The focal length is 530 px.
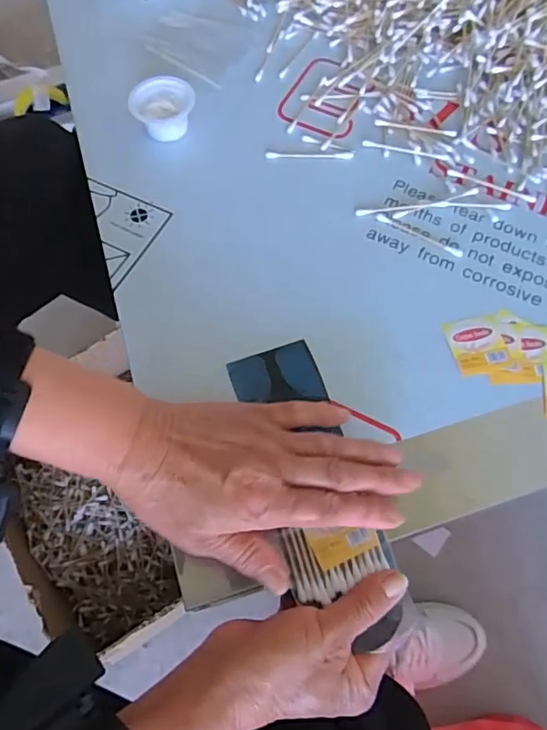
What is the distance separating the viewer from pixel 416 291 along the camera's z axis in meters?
0.402

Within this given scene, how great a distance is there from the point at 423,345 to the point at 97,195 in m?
0.287

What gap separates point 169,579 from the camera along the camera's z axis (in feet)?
2.259

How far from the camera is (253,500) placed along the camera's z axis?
0.927 feet

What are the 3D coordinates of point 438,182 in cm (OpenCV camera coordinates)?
(13.8, -15.2, 44.4)

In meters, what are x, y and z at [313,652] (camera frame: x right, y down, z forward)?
(0.020, 0.146, 0.270)

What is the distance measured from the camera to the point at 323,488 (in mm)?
299

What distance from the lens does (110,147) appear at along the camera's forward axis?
1.509 ft

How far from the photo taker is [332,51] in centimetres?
50.9

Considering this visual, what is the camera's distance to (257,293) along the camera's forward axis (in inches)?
16.09

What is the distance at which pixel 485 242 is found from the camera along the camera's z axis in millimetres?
418

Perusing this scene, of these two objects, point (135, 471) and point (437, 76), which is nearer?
point (135, 471)

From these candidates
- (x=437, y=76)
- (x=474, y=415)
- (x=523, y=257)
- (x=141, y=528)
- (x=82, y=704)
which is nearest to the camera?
(x=82, y=704)

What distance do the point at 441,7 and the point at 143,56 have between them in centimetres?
27.4

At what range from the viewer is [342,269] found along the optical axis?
413 mm

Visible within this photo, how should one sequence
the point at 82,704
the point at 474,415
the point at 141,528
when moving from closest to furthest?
the point at 82,704 → the point at 474,415 → the point at 141,528

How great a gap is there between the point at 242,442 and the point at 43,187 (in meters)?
0.289

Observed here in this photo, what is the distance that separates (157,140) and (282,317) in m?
0.203

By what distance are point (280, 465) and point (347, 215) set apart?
8.85 inches

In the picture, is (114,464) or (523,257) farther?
(523,257)

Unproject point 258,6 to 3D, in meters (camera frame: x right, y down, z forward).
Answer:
(-0.015, -0.357, 0.530)

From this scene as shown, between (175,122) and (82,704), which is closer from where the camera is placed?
(82,704)

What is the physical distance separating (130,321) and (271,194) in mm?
158
